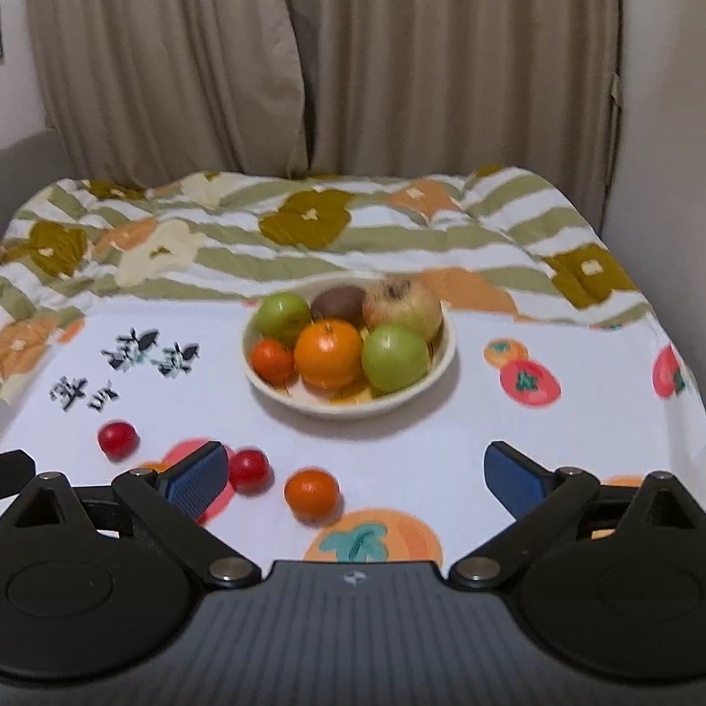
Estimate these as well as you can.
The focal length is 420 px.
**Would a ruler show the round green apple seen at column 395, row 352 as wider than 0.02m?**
Yes

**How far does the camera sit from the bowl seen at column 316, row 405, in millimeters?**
About 311mm

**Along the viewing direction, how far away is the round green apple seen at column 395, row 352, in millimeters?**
About 318mm

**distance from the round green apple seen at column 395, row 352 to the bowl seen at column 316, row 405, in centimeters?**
About 7.1cm

